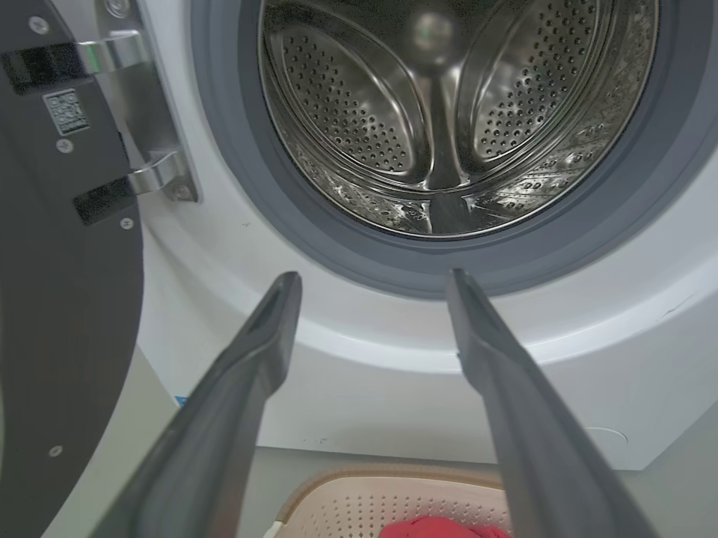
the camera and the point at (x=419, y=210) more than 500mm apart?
yes
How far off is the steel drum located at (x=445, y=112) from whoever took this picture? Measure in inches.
Looks like 23.5in.
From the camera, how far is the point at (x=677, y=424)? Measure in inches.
Close to 15.2in.
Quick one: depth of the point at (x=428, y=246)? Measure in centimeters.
About 38.0cm.
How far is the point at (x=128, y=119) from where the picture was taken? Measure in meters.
Close to 0.251m.
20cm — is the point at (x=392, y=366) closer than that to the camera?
no
